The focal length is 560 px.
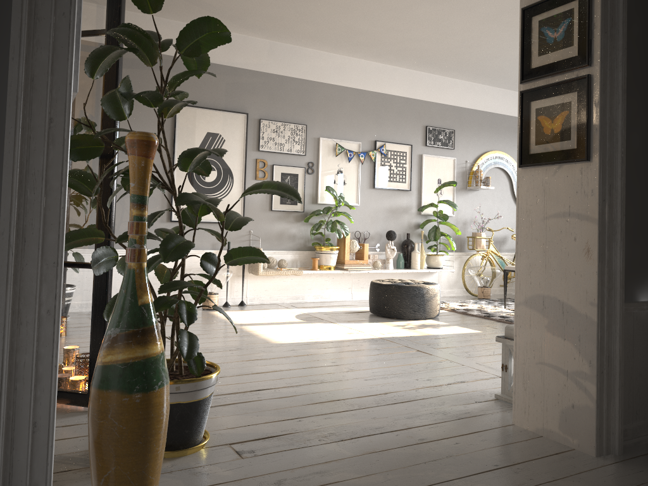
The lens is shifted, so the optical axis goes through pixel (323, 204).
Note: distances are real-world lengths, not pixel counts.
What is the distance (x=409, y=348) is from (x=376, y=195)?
318cm

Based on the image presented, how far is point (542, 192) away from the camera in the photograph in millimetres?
2491

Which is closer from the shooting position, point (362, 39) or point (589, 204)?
point (589, 204)

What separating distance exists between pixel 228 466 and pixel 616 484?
1.38 metres

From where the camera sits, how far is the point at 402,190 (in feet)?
23.8

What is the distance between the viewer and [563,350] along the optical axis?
236cm

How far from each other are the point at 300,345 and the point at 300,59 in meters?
3.71

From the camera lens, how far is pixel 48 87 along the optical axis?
1282 mm

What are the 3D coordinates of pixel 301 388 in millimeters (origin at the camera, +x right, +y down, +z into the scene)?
(-122, 996, 3040)

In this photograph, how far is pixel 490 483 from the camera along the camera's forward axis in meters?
1.95

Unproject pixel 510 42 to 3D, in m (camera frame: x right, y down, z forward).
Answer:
(2.07, -1.80, 6.21)

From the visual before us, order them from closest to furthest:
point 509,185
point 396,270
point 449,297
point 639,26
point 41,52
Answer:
point 41,52 < point 639,26 < point 396,270 < point 449,297 < point 509,185

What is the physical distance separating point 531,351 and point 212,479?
4.79 feet

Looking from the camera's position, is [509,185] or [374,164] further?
[509,185]

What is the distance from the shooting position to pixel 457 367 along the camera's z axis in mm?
3597

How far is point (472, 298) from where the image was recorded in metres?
7.46

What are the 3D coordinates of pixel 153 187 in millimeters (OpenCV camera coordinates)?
(-633, -64, 2079)

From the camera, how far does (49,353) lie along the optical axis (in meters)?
1.27

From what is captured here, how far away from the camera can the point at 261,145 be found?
6.31 m

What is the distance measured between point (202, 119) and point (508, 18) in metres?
3.29

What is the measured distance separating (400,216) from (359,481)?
5.47 m

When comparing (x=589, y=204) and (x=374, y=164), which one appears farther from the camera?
(x=374, y=164)

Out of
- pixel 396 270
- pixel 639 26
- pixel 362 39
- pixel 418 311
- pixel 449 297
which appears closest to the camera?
pixel 639 26
